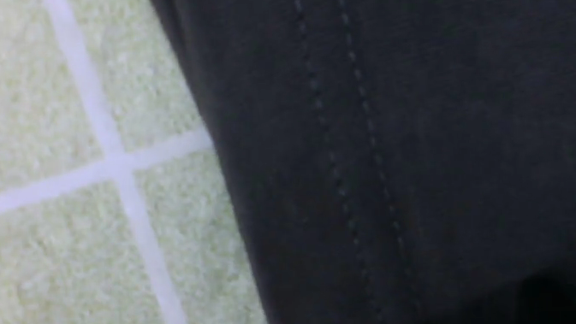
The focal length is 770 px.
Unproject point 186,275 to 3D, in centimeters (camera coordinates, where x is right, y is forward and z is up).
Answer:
(-1.3, 10.3, -1.5)

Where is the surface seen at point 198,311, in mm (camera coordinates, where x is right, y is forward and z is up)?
(-12, 105, -20)

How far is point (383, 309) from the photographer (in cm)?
10.7

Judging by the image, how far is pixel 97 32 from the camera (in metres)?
0.10

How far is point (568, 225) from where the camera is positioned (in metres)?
0.11

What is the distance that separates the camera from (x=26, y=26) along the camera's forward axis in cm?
9.3

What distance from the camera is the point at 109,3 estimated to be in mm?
94

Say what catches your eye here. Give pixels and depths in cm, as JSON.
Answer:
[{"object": "stitched hem", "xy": [329, 88], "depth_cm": 10.0}]

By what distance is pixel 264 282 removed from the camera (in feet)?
0.34

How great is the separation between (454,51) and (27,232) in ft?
0.20

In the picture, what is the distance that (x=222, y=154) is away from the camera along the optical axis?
0.10 metres

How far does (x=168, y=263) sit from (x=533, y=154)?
5.3 centimetres

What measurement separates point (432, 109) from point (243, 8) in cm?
2.9

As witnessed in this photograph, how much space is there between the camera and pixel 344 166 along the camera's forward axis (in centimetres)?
10.2

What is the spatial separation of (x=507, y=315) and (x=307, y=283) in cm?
3.1
